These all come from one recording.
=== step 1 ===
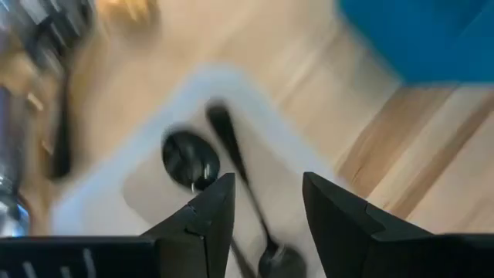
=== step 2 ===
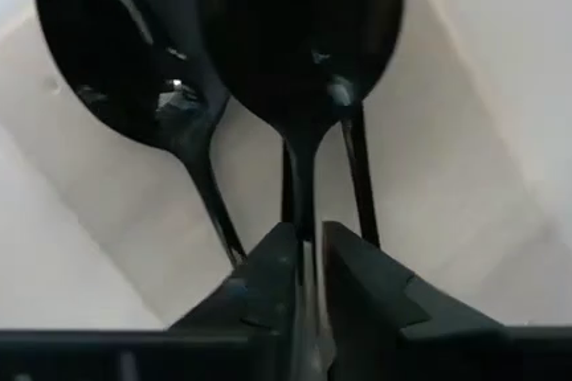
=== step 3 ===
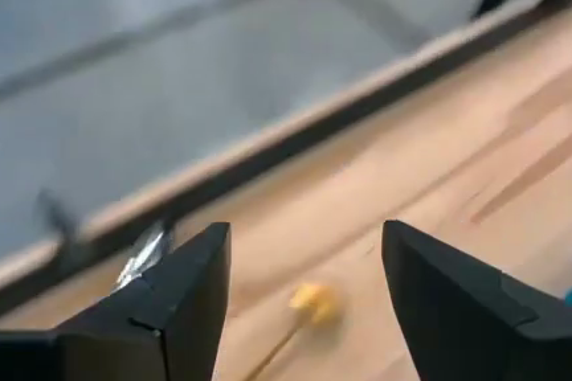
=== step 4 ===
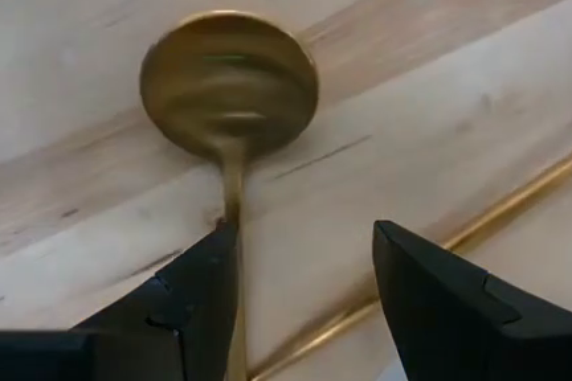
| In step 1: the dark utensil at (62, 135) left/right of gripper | left |
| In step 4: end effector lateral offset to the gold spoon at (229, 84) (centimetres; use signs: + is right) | -1.9 |
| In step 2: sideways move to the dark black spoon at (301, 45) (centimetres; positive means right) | -0.4 |
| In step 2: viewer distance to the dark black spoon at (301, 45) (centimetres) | 8.5 |
